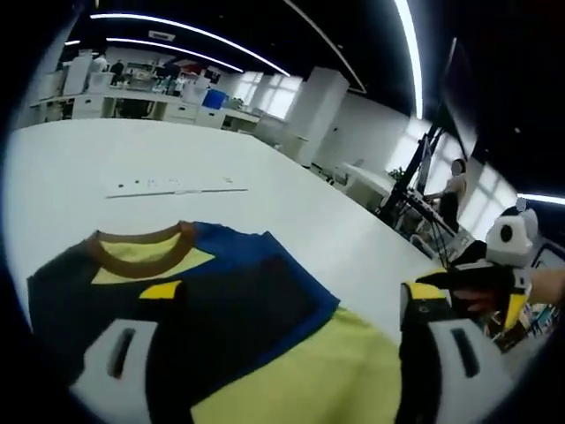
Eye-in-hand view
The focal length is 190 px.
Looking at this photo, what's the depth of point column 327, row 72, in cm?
361.6 centimeters
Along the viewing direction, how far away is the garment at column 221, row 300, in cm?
15.5 centimeters
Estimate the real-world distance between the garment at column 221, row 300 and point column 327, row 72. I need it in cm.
492.6 centimeters
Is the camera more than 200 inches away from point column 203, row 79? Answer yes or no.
no
